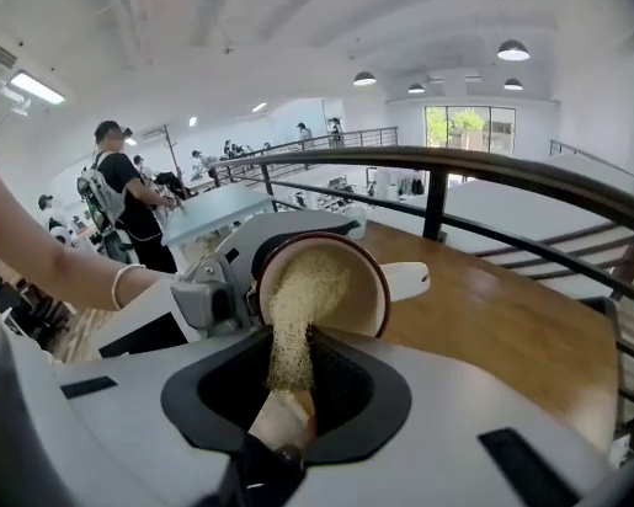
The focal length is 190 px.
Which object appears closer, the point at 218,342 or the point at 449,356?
the point at 218,342

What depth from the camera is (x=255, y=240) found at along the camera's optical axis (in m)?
0.127

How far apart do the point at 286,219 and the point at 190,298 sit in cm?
8.2

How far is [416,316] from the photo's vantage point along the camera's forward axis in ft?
1.257

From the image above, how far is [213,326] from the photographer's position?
9.6 cm

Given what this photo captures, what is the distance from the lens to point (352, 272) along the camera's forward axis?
11.8 centimetres

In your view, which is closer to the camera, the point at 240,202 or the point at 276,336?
the point at 276,336

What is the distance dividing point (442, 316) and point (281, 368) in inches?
16.11

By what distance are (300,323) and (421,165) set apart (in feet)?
2.156

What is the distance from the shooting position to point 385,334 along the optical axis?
14.24 inches

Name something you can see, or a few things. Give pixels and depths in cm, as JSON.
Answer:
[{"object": "straw-coloured scrubber", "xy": [294, 324], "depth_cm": 10.0}]

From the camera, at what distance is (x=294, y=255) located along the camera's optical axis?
0.117 m

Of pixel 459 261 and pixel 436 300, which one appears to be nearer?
pixel 436 300

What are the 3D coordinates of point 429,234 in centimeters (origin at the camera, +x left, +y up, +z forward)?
(-41.8, 6.4, 65.0)

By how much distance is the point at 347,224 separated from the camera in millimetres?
144

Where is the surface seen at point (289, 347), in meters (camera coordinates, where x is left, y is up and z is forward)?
(0.014, -0.051, 0.095)

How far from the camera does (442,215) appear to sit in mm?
588

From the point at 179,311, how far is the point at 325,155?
92.3 centimetres
